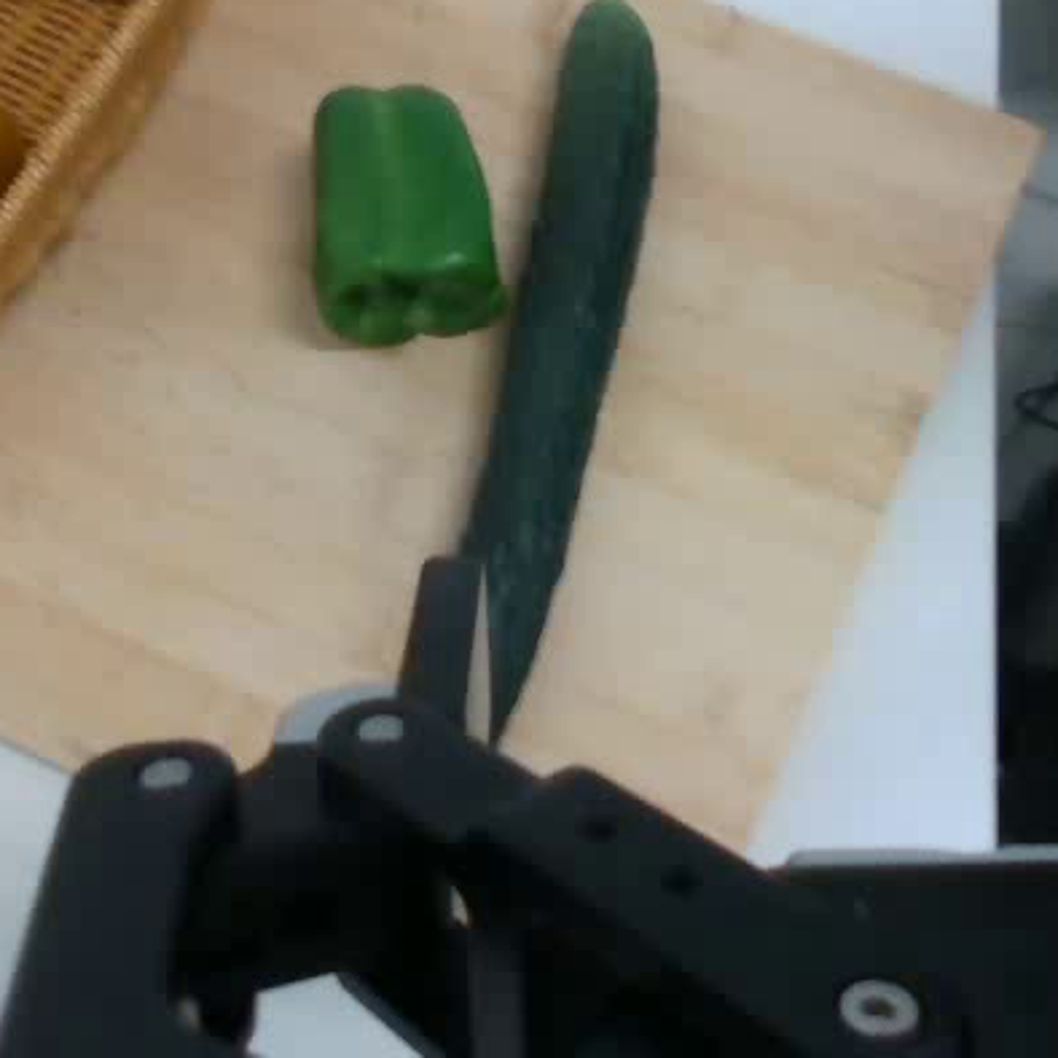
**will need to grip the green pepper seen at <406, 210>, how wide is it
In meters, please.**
0.058 m

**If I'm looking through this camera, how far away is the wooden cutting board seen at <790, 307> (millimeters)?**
588 mm

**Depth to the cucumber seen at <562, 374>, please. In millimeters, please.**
541 mm

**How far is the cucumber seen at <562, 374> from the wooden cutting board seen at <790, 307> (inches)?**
3.9 in

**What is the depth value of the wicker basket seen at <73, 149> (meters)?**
0.531 m

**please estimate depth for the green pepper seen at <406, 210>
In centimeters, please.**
53.1 cm

